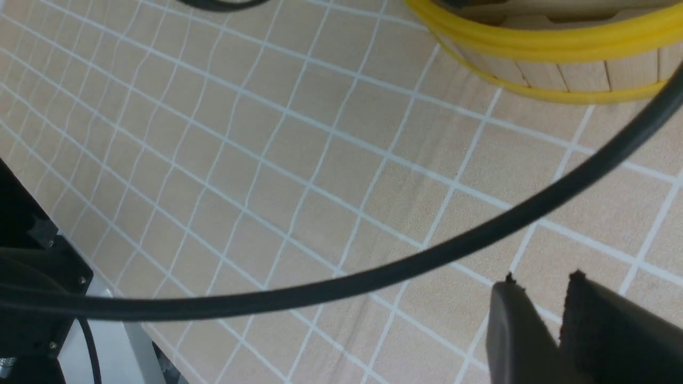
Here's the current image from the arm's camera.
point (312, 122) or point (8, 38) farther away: point (8, 38)
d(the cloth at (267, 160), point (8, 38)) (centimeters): 56
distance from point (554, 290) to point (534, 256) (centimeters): 2
